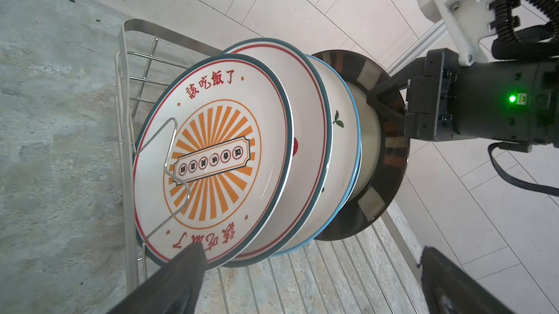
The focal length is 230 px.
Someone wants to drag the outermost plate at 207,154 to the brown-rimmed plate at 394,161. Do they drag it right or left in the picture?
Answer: right
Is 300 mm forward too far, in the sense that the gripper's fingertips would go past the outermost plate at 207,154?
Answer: Yes
